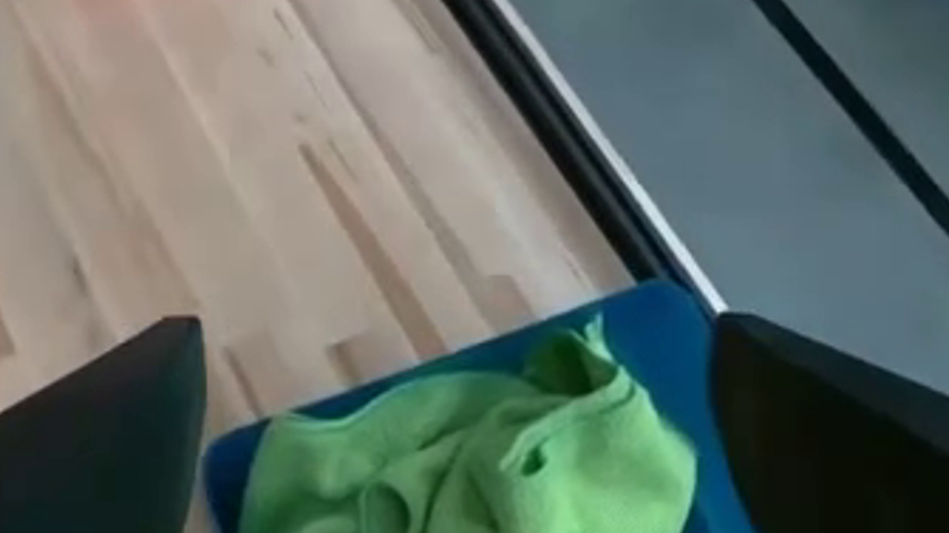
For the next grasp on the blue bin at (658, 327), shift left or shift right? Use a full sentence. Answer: The blue bin at (658, 327) is positioned to the gripper's right.
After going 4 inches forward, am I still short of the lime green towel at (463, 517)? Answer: yes
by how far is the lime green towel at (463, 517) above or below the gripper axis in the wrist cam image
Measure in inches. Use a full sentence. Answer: Aligning the fingers with the lime green towel at (463, 517), as seen in the wrist camera, takes a vertical move of 7.7 inches down.
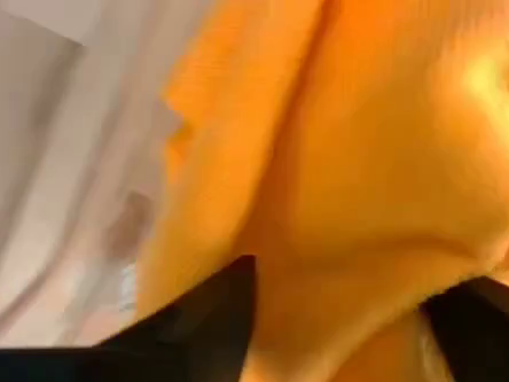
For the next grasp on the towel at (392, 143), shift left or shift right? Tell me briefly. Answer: The towel at (392, 143) is positioned to the gripper's right.
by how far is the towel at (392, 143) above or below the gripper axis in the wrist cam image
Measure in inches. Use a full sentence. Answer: Aligning the fingers with the towel at (392, 143), as seen in the wrist camera, takes a vertical move of 1.5 inches up.
